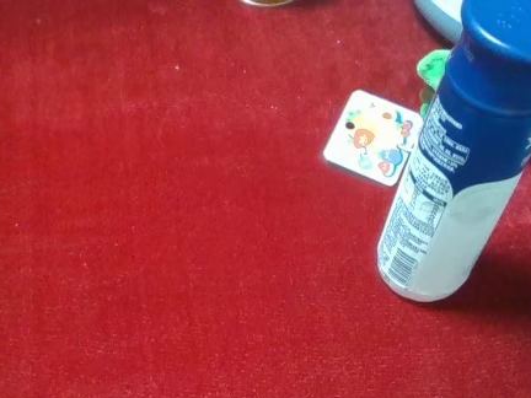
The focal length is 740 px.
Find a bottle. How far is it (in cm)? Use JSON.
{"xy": [457, 161], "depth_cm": 32.4}
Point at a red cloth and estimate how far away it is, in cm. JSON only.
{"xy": [102, 308], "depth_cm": 41.8}
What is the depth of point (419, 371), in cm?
39.7
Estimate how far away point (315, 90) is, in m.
0.502
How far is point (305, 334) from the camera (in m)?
0.409
